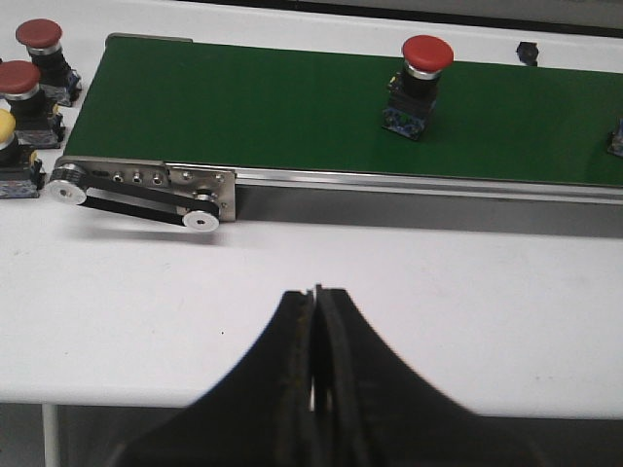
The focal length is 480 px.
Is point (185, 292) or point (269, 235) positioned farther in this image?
point (269, 235)

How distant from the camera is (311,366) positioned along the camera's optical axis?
0.10 metres

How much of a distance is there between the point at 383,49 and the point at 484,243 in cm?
28.4

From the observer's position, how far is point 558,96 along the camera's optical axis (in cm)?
44.6

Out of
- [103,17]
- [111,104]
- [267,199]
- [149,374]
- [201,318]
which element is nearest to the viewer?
[149,374]

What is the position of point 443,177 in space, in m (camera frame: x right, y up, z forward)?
(0.103, 0.027, 0.377)

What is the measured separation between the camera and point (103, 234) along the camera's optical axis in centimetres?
39.9

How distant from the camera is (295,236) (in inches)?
16.34

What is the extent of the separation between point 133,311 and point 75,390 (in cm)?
6.3

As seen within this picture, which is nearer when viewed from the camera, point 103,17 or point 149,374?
point 149,374

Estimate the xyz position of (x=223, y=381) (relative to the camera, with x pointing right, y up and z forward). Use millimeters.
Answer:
(-14, -27, 76)

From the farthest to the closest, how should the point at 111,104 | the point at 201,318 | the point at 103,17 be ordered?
1. the point at 103,17
2. the point at 111,104
3. the point at 201,318

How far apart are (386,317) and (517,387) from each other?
105 millimetres

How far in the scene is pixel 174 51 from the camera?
438 millimetres

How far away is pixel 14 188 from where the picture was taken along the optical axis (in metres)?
0.40

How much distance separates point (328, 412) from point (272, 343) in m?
0.02

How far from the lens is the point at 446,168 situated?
15.02 inches

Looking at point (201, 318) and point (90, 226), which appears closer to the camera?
point (201, 318)

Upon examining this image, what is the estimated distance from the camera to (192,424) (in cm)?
6.2

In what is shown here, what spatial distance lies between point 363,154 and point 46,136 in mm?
286

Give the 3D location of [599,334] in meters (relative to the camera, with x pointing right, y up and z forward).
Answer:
(0.230, -0.098, 0.385)

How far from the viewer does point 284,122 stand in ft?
1.31

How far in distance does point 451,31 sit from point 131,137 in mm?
438
